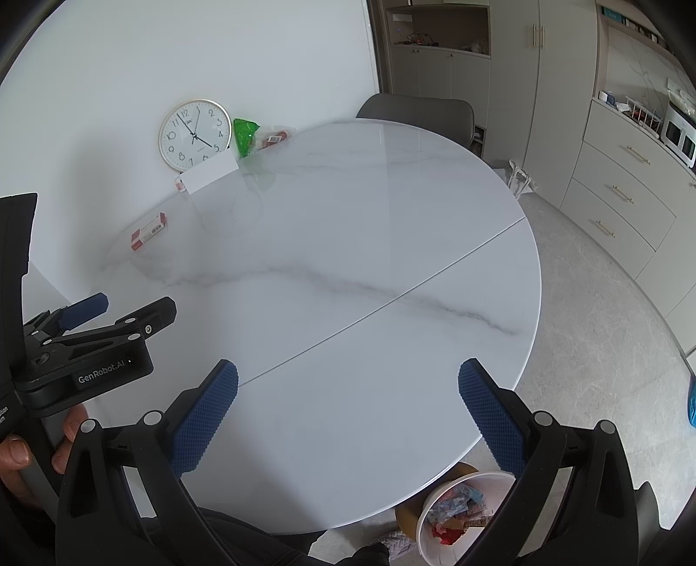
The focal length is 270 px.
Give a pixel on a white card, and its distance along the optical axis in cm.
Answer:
[210,173], 74.8 cm

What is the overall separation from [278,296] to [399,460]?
0.32 metres

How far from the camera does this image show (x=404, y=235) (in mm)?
486

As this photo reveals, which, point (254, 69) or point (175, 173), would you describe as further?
point (175, 173)

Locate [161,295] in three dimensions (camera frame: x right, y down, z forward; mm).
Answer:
(-418, 16, 498)

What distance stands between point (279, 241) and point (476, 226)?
0.40m

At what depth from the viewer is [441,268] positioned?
1.404 ft

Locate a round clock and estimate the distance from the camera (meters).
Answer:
(195, 135), 0.667 meters

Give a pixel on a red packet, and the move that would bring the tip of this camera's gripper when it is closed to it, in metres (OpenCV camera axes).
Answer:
(273, 136), offset (-0.273, -0.594, 0.717)

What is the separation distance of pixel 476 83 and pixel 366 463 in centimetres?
233.1

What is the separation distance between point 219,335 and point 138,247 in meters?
0.53

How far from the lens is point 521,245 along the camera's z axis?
0.43m

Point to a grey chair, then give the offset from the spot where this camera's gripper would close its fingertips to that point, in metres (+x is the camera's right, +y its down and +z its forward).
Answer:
[417,113], offset (0.260, -0.684, 0.689)

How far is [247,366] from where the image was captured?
0.38 metres

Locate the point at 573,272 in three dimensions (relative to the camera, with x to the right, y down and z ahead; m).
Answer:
(1.345, -0.093, 1.177)

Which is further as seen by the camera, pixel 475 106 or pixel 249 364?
pixel 475 106

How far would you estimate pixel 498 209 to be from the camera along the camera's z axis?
49.6 cm

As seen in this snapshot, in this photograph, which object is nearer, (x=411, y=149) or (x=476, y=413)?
(x=476, y=413)

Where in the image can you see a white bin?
(428,514)

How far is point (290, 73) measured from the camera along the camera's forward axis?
70.2 cm

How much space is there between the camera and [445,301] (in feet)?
1.28

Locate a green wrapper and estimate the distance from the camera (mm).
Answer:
(245, 133), 752 mm

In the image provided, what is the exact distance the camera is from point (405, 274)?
43.3cm
